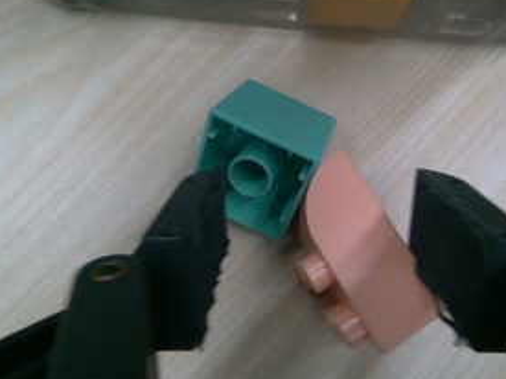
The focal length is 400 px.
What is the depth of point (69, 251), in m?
0.124
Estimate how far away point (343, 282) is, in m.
0.097
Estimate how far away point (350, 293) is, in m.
0.095
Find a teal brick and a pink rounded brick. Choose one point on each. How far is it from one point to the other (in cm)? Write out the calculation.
Teal brick: pixel (267, 168), depth ≈ 10.3 cm
Pink rounded brick: pixel (365, 264), depth ≈ 9.2 cm
Offset across the image ≈ 3.2 cm
Depth offset = 10.3 - 9.2 = 1.1 cm
Distance = √(offset across the image² + depth offset²) = √(3.2² + 1.1²) = 3.4 cm
